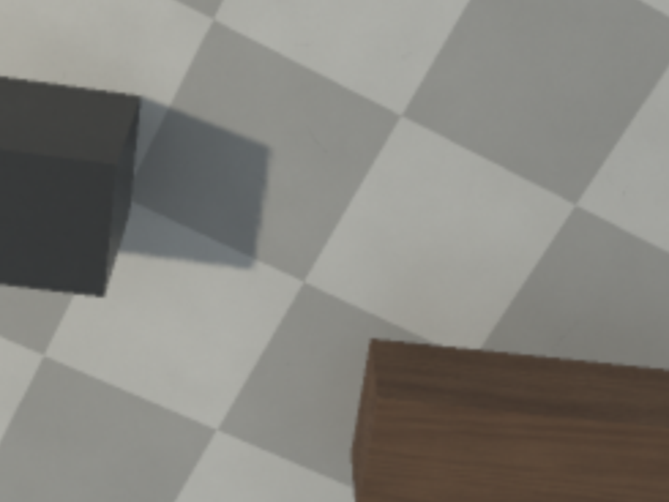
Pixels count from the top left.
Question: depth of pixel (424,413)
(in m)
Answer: around 0.325 meters

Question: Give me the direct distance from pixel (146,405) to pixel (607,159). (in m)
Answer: around 0.150 meters

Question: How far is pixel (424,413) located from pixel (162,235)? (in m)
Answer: around 0.087 meters

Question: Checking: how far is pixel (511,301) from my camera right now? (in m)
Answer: around 0.349 meters

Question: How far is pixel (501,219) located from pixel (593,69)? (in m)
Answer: around 0.048 meters

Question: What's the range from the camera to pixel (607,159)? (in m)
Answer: around 0.332 meters

